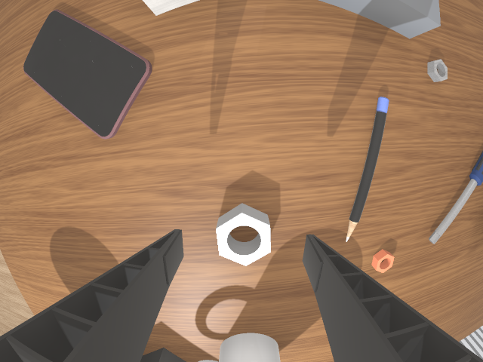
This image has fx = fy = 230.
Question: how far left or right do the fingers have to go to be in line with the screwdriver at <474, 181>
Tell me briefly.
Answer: 0.245 m to the right.

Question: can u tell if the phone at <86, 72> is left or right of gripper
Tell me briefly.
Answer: Hmm, left.

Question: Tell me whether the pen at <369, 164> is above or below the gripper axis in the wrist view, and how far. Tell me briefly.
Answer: Target offset 0.043 m up.

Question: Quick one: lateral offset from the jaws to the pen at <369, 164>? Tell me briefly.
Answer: Estimate: 0.097 m to the right.

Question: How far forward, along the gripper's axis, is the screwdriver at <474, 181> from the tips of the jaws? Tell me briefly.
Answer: I'd say 0.043 m.

